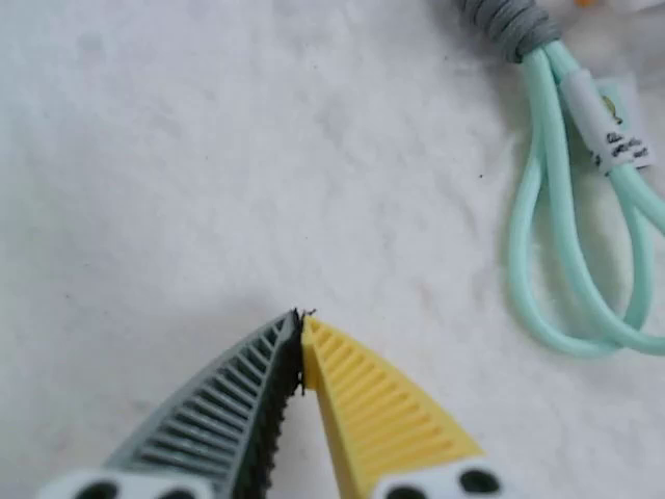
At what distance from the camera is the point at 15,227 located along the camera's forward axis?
16.1 centimetres

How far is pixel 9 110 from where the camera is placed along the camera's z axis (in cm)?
16.9

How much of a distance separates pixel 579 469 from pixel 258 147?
0.459 feet

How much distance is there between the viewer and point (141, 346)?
0.510 ft

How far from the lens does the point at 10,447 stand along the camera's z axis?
150 millimetres

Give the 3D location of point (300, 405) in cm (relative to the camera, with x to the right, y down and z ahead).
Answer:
(-1.0, 4.9, 14.8)

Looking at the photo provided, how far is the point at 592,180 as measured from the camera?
0.146 metres

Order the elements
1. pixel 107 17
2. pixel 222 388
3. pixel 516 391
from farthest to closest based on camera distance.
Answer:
pixel 107 17
pixel 516 391
pixel 222 388

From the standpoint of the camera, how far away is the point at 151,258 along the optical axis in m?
0.160

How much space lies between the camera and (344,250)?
0.500 ft

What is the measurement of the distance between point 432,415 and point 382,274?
0.061 meters

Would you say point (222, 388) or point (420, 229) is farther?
point (420, 229)

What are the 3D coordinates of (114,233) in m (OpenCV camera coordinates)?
(-0.075, -0.006, 0.163)

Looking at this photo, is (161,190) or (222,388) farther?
(161,190)

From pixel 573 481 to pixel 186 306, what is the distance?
0.128 m

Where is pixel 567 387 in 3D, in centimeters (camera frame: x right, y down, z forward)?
(6.9, 4.0, 13.9)

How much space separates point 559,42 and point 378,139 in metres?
0.063

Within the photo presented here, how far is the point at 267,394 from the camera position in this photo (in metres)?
0.101

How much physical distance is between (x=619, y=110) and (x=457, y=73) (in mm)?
51

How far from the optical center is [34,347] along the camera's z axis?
0.160 metres

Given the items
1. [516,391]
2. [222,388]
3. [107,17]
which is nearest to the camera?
[222,388]

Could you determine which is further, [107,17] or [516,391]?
[107,17]
